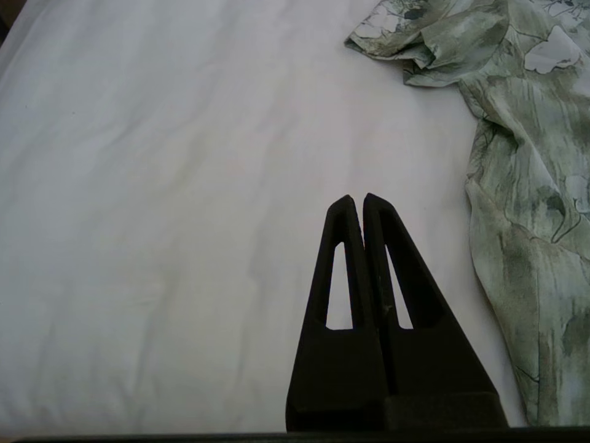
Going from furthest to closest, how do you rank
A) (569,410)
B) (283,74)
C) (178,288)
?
(283,74)
(178,288)
(569,410)

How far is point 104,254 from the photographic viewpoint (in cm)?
30.0

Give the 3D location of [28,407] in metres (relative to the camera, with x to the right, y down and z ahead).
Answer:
(-0.169, 0.118, 0.263)

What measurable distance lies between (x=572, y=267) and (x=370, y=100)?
0.668ft

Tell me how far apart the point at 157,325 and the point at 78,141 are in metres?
0.182

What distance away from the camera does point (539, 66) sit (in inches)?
12.56

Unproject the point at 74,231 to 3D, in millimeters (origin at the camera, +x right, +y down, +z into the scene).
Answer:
(-165, 8, 311)

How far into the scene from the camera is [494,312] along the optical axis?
244 millimetres

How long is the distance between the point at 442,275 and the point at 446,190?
67mm

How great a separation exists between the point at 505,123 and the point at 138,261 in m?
0.287

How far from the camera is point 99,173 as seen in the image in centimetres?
33.3

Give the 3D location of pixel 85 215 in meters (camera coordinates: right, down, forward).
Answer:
(-0.159, -0.005, 0.317)

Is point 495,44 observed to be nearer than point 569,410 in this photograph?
No

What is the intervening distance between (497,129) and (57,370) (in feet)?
1.159

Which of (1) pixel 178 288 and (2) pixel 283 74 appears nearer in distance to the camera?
(1) pixel 178 288

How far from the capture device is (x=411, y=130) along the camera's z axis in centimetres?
32.4

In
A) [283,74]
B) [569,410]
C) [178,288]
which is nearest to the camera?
[569,410]

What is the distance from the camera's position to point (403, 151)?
0.314 m

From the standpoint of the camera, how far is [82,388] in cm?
26.2

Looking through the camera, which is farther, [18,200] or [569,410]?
[18,200]

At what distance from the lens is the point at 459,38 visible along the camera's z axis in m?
0.322

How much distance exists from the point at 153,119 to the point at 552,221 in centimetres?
32.3

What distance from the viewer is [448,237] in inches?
10.82
